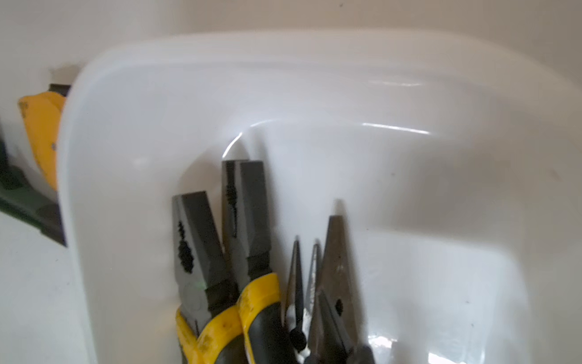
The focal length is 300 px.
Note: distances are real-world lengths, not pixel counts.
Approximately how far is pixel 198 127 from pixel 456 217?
111 millimetres

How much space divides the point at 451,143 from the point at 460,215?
0.025m

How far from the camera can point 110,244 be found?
5.20 inches

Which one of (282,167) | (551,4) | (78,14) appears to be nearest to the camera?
(551,4)

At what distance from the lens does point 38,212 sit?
0.244m

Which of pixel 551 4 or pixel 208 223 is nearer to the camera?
pixel 551 4

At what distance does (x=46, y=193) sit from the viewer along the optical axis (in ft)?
0.840

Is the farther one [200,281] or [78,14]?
[78,14]

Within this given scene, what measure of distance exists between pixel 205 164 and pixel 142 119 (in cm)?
3.3

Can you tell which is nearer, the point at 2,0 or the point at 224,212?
the point at 224,212

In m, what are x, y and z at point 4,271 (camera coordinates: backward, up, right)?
(-0.321, -0.082, -0.271)

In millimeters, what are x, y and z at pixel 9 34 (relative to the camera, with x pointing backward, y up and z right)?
(-237, 92, -188)

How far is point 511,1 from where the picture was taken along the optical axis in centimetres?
8.9

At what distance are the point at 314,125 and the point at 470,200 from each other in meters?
0.064

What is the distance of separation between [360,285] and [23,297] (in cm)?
34.2

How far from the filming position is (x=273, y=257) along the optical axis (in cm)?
14.6

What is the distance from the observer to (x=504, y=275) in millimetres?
97

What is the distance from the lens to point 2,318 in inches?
13.69

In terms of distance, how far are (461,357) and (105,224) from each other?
0.150 metres

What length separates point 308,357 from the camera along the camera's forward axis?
8.5 cm

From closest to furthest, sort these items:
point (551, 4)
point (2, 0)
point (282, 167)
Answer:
1. point (551, 4)
2. point (282, 167)
3. point (2, 0)

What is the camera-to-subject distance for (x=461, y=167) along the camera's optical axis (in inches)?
3.89

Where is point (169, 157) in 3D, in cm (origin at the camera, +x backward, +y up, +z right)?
(-13.8, 0.9, -5.1)
